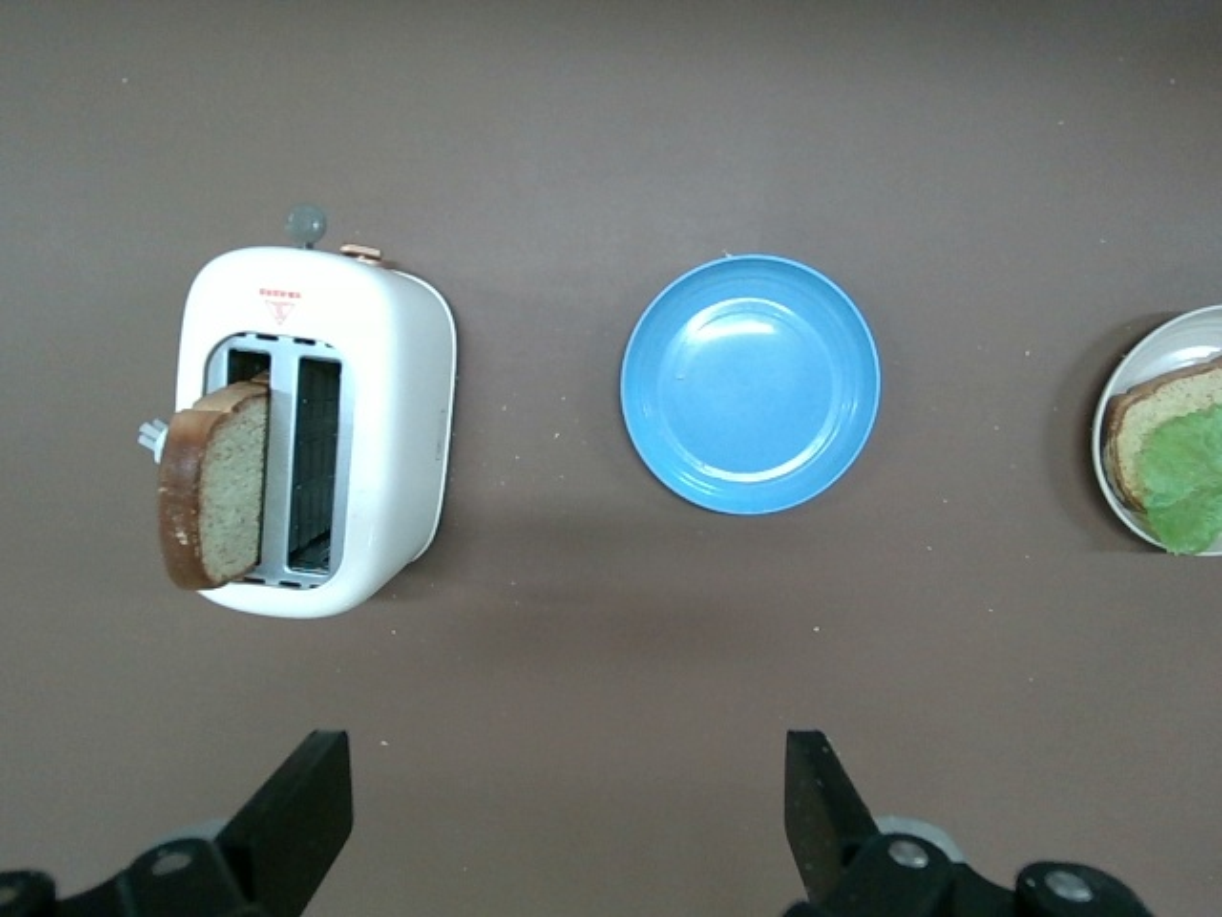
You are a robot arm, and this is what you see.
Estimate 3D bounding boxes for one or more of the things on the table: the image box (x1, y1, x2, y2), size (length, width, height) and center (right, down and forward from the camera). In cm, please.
- blue plate: [621, 254, 880, 514]; [19.4, 19.4, 2.2]; [10.8, -5.6, 57.9] cm

